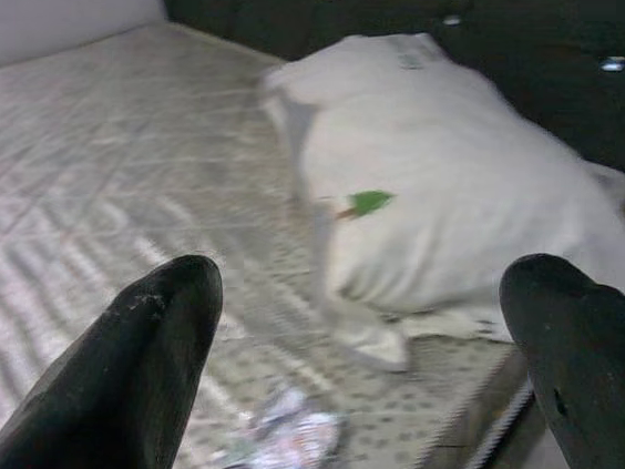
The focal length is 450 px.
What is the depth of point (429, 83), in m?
0.571
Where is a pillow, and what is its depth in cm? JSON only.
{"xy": [429, 185], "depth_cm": 45.7}
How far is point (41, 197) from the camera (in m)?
0.688
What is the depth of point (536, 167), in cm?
46.7
